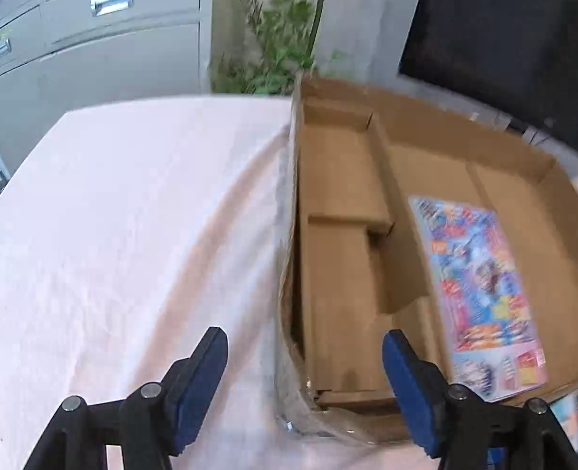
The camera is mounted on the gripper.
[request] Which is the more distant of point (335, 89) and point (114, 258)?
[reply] point (335, 89)
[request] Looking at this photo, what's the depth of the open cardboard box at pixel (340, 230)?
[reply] 21.1 cm
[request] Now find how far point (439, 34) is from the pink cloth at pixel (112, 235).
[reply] 74.2 cm
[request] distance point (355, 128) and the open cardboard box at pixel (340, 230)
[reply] 14.0 cm
